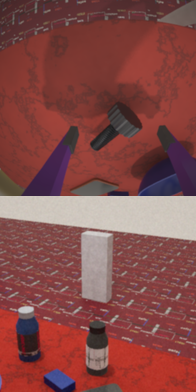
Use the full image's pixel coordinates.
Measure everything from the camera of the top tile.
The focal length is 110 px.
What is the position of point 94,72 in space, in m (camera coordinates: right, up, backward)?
(-0.005, 0.028, -0.118)

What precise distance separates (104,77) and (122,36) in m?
0.047

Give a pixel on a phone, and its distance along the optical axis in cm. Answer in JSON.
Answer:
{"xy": [94, 188], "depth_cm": 21.5}

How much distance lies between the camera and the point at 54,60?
118 mm

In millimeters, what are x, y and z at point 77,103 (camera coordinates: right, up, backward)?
(-25, -7, -135)

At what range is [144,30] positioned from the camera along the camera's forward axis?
0.308ft

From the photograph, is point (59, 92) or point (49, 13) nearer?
point (59, 92)

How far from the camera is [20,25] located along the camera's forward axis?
81.7 cm

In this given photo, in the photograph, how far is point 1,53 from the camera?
0.393 feet

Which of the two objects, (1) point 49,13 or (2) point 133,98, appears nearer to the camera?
(2) point 133,98

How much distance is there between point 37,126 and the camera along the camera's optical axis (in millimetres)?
161

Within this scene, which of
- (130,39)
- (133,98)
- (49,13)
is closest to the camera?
(130,39)

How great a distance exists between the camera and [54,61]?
0.118 metres

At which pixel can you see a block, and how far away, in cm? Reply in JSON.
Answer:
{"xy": [118, 195], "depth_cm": 21.8}

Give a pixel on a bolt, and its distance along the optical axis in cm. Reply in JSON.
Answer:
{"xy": [120, 123], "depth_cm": 9.7}

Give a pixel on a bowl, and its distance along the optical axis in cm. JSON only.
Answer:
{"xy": [164, 185], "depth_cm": 16.7}

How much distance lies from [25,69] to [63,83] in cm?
5.9

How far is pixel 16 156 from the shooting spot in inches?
8.81

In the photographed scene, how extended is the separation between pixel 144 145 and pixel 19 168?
38.3cm

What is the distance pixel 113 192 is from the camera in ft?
0.737

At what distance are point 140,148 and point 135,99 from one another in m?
0.085
